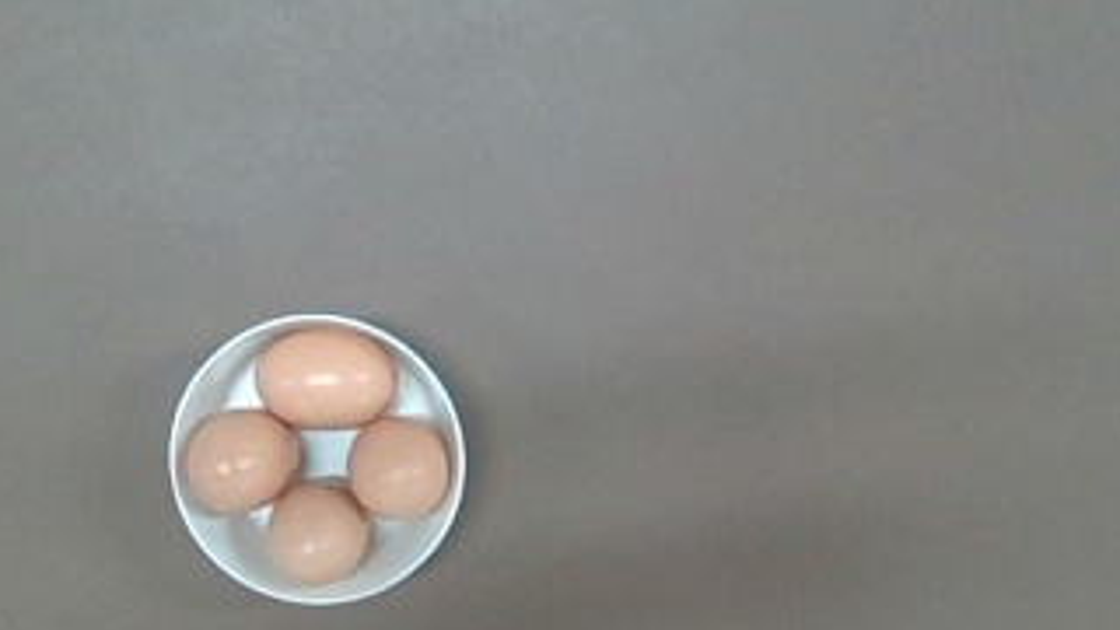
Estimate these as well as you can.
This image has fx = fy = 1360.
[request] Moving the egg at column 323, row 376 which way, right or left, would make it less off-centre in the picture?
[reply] right
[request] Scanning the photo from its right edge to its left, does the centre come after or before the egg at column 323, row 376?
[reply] before
